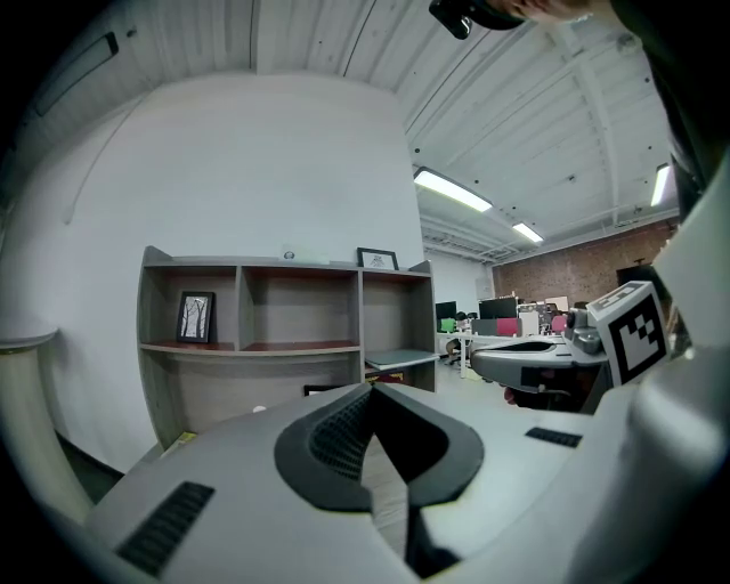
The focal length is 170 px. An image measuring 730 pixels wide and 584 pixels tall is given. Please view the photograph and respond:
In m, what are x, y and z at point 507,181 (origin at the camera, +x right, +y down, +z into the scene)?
(1.983, -1.630, 1.797)

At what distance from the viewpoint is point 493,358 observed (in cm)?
14.2

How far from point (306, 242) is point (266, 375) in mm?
449

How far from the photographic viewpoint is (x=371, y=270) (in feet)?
1.57

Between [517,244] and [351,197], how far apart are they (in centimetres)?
506.7

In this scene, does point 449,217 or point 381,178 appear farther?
point 449,217

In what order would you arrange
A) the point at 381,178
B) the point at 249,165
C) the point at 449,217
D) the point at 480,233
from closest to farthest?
the point at 249,165 < the point at 381,178 < the point at 449,217 < the point at 480,233

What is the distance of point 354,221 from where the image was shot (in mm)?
622

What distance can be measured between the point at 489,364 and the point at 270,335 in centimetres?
54.0

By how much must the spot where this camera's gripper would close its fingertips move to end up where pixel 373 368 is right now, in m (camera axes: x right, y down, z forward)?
(0.007, 0.146, 0.338)

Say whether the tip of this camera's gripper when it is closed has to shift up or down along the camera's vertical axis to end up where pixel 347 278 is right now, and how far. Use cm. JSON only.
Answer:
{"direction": "up", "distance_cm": 10.8}

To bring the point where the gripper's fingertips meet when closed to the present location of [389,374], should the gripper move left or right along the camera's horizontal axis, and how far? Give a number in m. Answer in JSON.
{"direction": "right", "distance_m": 0.065}

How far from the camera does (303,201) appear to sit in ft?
1.84

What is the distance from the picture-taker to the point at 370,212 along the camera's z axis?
65.2 centimetres

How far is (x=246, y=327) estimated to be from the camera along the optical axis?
0.41m

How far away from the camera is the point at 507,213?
2.57m

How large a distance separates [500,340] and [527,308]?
1.830 ft

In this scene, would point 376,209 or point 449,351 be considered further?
point 449,351

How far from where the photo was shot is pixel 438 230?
3.37 metres

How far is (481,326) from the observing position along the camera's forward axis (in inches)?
90.63

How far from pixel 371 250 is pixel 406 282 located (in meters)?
0.18

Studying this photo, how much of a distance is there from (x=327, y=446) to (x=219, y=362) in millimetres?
570

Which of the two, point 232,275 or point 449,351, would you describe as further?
point 449,351

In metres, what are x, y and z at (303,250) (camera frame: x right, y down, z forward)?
(-0.168, -0.120, 0.430)

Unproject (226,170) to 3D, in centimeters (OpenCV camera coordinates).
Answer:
(-54.2, -48.1, 46.1)

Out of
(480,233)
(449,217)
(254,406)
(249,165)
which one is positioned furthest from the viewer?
(480,233)

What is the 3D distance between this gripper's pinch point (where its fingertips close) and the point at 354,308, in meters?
0.39
